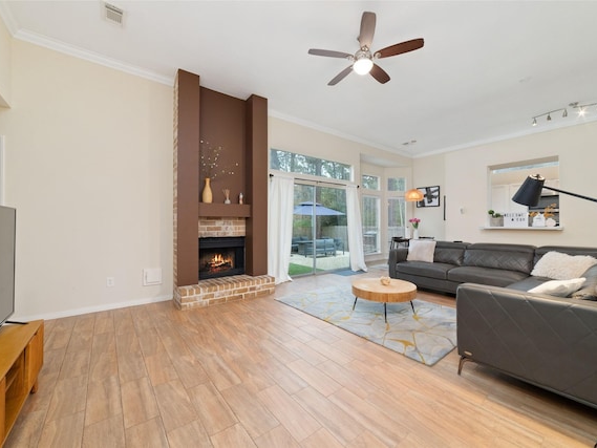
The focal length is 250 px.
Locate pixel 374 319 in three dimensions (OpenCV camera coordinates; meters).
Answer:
(0.92, 1.15, 2.94)

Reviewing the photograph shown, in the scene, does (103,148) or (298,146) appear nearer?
(103,148)

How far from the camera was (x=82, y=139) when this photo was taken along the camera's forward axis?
3244mm

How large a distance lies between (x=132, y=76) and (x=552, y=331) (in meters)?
5.22

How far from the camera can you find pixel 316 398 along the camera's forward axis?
1680 mm

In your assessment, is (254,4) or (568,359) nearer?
(568,359)

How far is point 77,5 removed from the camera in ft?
8.43

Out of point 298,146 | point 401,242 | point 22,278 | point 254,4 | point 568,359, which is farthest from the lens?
point 401,242

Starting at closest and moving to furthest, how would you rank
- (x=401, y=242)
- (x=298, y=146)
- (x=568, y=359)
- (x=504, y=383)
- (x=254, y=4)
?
(x=568, y=359)
(x=504, y=383)
(x=254, y=4)
(x=298, y=146)
(x=401, y=242)

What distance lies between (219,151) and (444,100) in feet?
12.9

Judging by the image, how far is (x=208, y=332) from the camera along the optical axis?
2.71m

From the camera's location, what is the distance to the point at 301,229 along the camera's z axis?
5411 millimetres

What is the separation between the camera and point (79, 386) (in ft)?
6.05

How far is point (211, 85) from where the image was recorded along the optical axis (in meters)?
4.00

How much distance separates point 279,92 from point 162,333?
382cm

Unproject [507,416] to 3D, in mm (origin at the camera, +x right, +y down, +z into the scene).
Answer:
(1295, 1186, 1476)

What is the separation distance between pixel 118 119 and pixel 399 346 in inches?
175

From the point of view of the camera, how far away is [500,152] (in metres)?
5.51

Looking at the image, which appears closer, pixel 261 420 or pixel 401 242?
pixel 261 420

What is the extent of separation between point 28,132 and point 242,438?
3916 mm

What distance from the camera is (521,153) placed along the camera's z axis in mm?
5237

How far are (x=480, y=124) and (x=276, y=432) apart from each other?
6.31 m

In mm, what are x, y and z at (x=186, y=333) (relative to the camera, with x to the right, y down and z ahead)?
(-1188, 1165, 2688)
